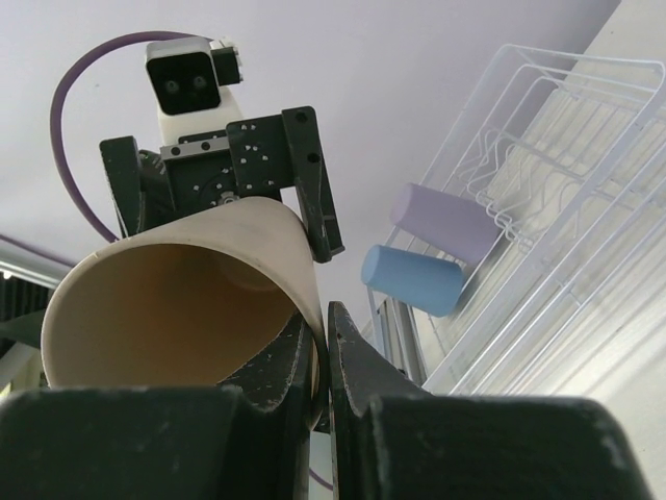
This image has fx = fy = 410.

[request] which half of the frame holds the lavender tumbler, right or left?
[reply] Right
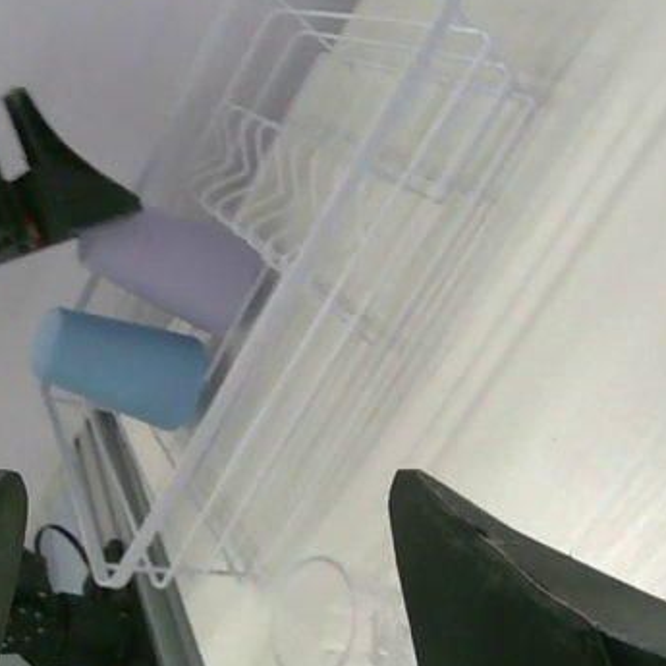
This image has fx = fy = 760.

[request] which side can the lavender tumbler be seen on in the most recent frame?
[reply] Left
